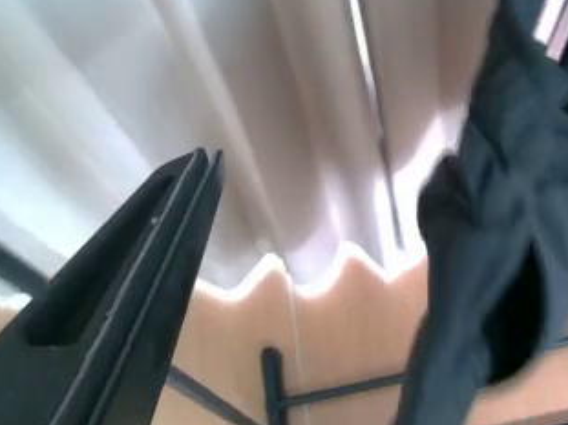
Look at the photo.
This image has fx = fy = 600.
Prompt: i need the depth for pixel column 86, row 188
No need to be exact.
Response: 117 cm

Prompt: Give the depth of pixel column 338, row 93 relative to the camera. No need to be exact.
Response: 95 cm

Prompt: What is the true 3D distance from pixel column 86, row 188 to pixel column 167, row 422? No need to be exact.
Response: 54 cm

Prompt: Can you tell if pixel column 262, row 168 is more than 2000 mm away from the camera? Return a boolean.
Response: false

